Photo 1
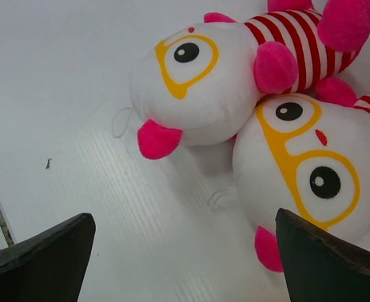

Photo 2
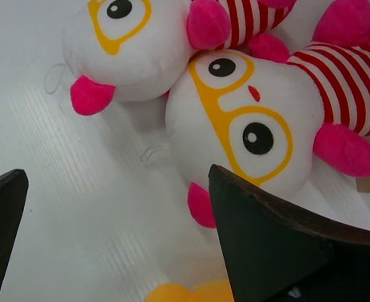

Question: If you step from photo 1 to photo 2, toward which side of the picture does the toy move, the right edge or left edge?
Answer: left edge

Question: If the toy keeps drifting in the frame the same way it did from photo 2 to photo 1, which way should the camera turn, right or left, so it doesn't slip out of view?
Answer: right

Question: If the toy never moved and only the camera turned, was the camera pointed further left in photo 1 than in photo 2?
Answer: yes

